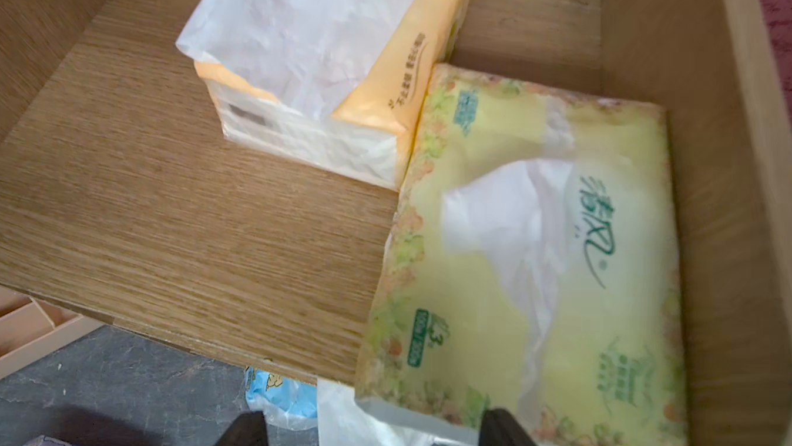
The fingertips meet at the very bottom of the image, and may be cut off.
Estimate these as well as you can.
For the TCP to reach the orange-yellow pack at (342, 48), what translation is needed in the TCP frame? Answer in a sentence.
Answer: Move the gripper 1.1 centimeters left, 7.1 centimeters up and 10.0 centimeters forward.
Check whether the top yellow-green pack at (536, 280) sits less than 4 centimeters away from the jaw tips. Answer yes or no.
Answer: No
